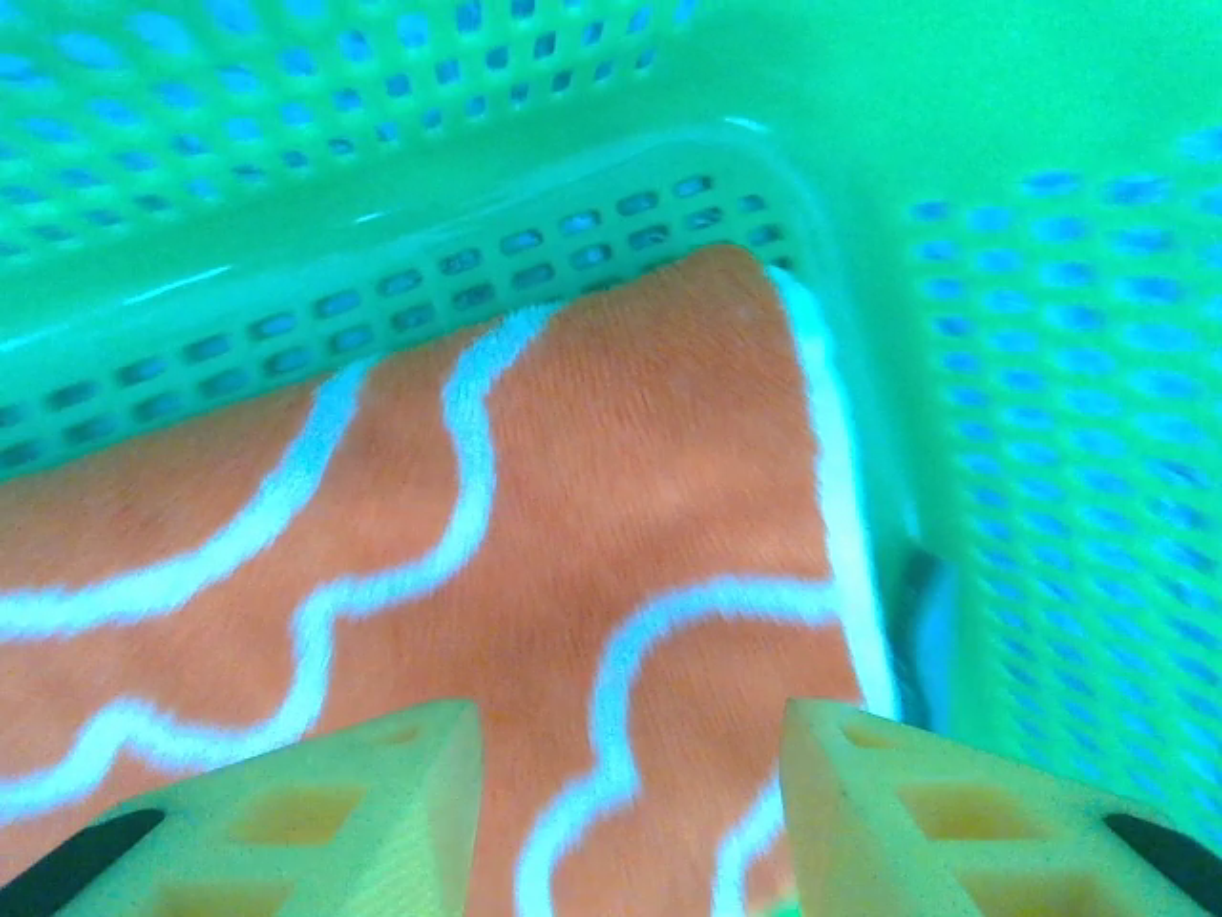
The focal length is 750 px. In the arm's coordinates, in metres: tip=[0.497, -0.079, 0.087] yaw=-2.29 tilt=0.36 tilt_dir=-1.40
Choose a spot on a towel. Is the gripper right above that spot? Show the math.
Towel: at (566, 516)
Going straight down, the gripper lands at: (580, 630)
Offset right in the image ≈ -0.002 m
Offset up in the image ≈ 0.020 m
Image right, in the arm's axes = (cos(yaw), sin(yaw)) = (cos(-2.29), sin(-2.29)) = (-0.659, -0.752)
Image up, in the arm's axes = (-sin(yaw), cos(yaw)) = (0.752, -0.659)
Move = offset right · image right + offset up · image up = -0.002 · (-0.659, -0.752) + 0.020 · (0.752, -0.659) = (0.016, -0.012) m
New position = tip + move = (0.497, -0.079) + (0.016, -0.012) = (0.513, -0.091) m
Length of the move = √(0.016² + (-0.012)²) = 0.02000 m
Lined up (within 0.02 m)? 0.02000 ≥ 0.02, so no
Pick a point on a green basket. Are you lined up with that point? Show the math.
Green basket: at (260, 191)
Going straight down, the gripper lands at: (580, 630)
Offset right in the image ≈ -0.050 m
Offset up in the image ≈ 0.073 m
Image right, in the arm's axes = (cos(yaw), sin(yaw)) = (cos(-2.29), sin(-2.29)) = (-0.659, -0.752)
Image up, in the arm's axes = (-sin(yaw), cos(yaw)) = (0.752, -0.659)
Move = offset right · image right + offset up · image up = -0.050 · (-0.659, -0.752) + 0.073 · (0.752, -0.659) = (0.088, -0.011) m
New position = tip + move = (0.497, -0.079) + (0.088, -0.011) = (0.585, -0.090) m
Length of the move = √(0.088² + (-0.011)²) = 0.089 m
Lined up (within 0.02 m)? 0.089 ≥ 0.02, so no
